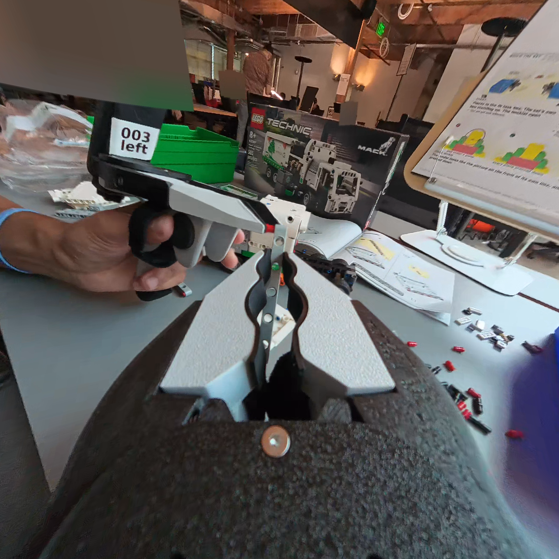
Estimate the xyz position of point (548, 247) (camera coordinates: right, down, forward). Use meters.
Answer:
(3.236, -0.390, 2.820)

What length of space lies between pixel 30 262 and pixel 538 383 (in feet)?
1.739

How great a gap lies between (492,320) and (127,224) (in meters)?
0.465

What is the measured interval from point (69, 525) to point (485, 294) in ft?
1.722

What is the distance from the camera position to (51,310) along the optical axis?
22.7cm

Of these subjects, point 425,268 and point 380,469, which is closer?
point 380,469

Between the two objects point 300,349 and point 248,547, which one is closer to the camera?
point 248,547

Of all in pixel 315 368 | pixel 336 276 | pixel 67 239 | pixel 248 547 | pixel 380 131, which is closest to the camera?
pixel 248 547

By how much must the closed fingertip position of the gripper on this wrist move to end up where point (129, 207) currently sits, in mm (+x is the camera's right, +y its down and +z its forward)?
(-125, -45, 44)

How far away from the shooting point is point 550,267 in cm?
264.2

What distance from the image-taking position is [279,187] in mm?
590

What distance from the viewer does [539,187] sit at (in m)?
0.348

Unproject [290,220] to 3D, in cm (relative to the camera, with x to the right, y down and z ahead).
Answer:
(1.3, -6.8, 27.0)

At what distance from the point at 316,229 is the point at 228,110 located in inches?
170.51

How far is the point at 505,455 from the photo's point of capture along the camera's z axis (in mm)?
189

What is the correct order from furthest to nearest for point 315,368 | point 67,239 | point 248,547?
point 67,239 > point 315,368 > point 248,547

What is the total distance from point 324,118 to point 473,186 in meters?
0.297

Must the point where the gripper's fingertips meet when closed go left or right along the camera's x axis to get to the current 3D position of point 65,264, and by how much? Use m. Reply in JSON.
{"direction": "left", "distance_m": 0.186}

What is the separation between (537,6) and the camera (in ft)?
13.618

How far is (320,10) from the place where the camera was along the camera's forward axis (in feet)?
14.765

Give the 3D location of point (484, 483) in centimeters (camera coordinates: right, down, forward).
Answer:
(4.1, 4.1, 4.7)

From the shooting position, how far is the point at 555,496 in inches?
6.74

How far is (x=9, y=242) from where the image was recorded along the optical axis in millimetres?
211

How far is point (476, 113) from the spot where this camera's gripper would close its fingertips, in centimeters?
52.3

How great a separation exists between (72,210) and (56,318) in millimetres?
243

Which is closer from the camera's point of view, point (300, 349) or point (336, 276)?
point (300, 349)

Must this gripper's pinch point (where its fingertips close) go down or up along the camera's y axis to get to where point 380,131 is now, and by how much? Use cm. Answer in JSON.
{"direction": "up", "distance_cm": 25.1}
